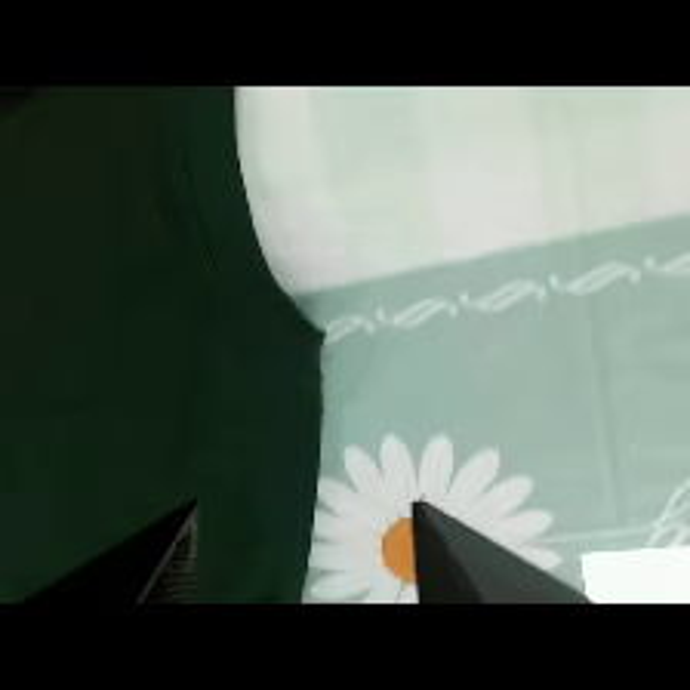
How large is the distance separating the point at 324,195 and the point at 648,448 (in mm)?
179

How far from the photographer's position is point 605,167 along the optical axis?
28.3 centimetres

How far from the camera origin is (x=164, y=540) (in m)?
0.165

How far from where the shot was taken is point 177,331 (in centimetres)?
33.7

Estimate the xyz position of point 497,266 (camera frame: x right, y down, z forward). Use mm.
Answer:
(84, -50, 301)

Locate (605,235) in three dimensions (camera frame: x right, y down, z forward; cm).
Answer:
(12.5, -6.1, 29.0)

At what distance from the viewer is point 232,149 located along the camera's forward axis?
307 mm

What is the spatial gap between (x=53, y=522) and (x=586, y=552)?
27.2cm

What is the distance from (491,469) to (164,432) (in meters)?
0.160

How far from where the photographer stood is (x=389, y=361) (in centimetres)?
32.3

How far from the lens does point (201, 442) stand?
351 mm

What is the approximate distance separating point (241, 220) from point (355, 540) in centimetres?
16.6

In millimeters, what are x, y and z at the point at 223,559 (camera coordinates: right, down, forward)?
(-40, 92, 367)

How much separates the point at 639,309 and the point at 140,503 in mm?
255

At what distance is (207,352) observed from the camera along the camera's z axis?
0.337 metres

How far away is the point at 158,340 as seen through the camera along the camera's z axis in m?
0.340

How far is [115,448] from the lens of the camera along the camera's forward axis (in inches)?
14.31

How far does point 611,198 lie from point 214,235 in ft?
0.552
